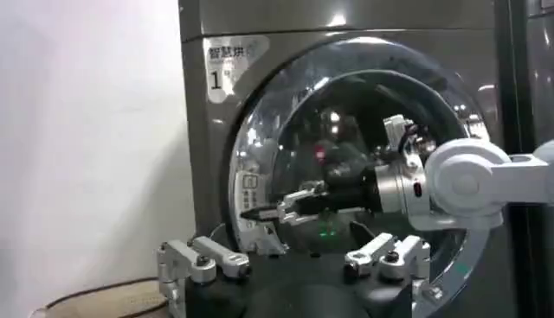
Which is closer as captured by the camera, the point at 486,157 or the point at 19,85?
the point at 486,157

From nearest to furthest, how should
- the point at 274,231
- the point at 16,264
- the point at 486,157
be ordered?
the point at 486,157, the point at 274,231, the point at 16,264

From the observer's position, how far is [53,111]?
1157mm

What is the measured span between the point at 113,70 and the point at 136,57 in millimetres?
107

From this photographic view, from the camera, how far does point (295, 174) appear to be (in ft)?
1.837

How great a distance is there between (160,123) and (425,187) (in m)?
1.107

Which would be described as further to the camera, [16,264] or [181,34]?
[16,264]

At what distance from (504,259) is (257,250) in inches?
21.40

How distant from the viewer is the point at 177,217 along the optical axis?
122.3cm

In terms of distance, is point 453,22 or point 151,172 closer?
point 453,22

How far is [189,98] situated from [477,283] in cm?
70.9

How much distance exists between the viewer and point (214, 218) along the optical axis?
0.535 metres

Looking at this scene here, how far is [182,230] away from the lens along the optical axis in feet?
4.016

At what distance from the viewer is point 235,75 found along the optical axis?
52.6cm

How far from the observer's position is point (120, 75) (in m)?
1.197

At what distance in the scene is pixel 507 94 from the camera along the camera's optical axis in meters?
0.640

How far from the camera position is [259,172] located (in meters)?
0.525

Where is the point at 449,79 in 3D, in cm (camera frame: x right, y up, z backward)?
(32.9, 16.1, -54.3)

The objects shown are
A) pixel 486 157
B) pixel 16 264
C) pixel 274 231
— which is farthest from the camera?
pixel 16 264

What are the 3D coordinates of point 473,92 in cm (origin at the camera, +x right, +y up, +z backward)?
(41.6, 14.8, -60.2)

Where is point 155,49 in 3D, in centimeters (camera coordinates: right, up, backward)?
(-52.5, 48.5, -121.8)

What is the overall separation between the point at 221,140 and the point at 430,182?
349 millimetres

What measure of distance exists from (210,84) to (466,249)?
0.585 metres
